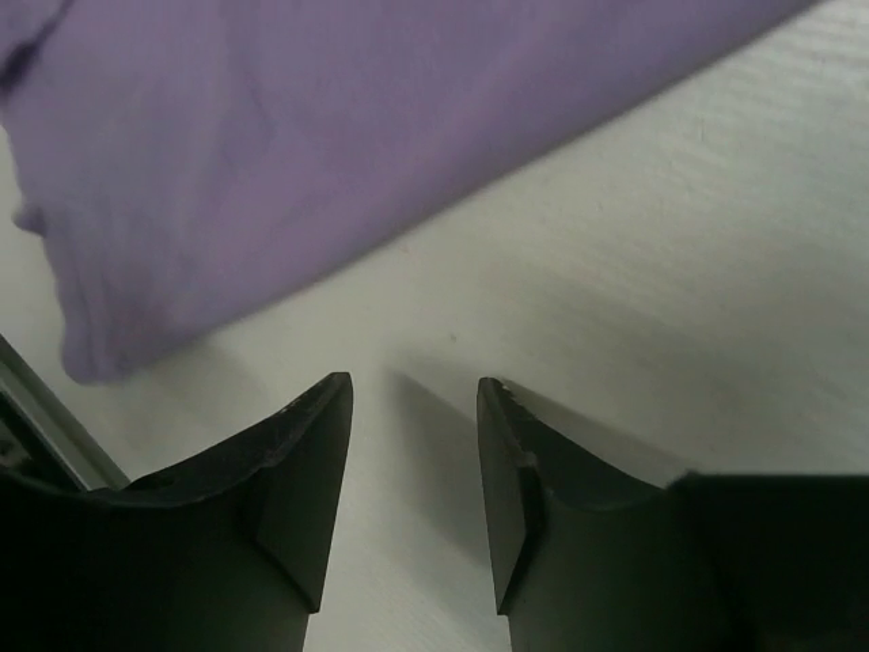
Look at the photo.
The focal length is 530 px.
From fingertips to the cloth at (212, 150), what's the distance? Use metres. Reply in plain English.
Distance from the claw tips to the cloth at (212, 150) is estimated at 0.128 metres.

